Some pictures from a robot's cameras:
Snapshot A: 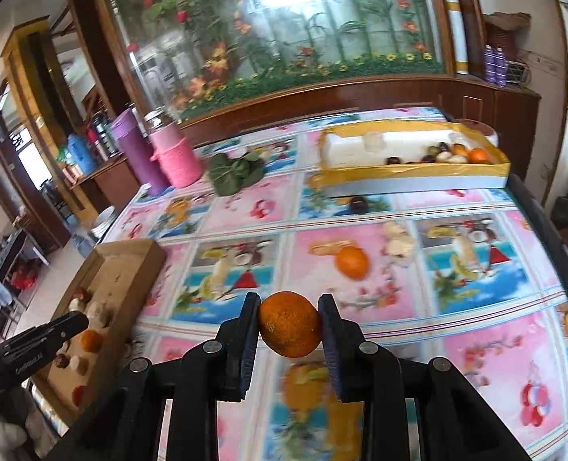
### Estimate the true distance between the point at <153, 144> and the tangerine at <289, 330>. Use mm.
507 mm

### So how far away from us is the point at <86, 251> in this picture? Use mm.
1733 mm

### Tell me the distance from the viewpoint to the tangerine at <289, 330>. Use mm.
99 mm

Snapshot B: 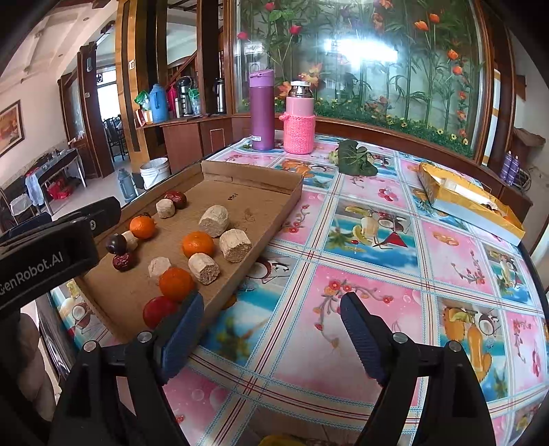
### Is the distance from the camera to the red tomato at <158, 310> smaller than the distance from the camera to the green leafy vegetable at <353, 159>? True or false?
true

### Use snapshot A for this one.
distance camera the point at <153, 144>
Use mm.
453 mm

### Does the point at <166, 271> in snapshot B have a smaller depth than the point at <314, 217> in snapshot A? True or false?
true

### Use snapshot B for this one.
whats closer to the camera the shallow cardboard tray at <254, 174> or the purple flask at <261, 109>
the shallow cardboard tray

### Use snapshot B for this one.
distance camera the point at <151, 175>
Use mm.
1630 mm

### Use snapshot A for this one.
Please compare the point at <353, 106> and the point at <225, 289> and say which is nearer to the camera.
the point at <225, 289>

